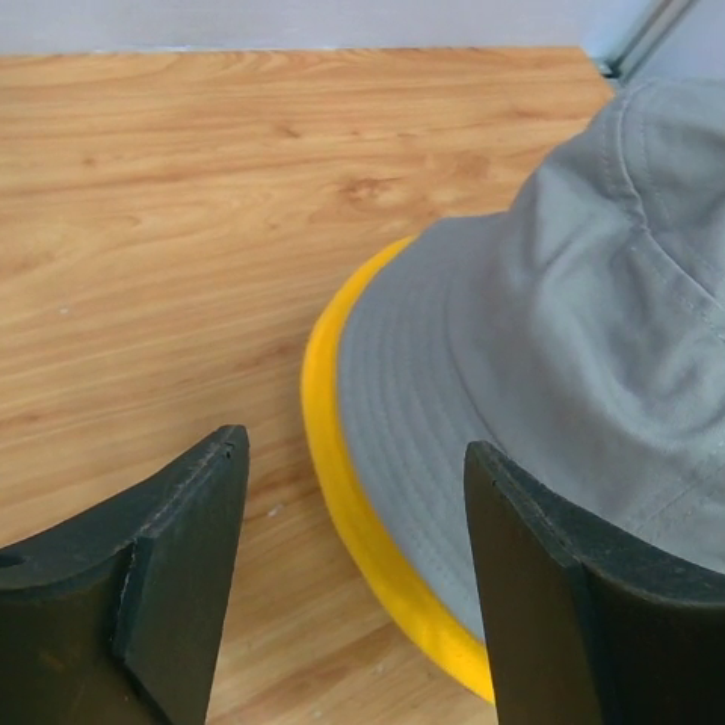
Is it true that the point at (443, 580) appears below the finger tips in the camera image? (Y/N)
Y.
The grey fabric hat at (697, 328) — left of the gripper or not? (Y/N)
N
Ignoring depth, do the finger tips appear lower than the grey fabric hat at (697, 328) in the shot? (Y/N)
Y.
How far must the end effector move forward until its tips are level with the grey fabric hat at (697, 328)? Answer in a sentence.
The gripper's remaining advance to be level with the grey fabric hat at (697, 328) is 4.0 centimetres.
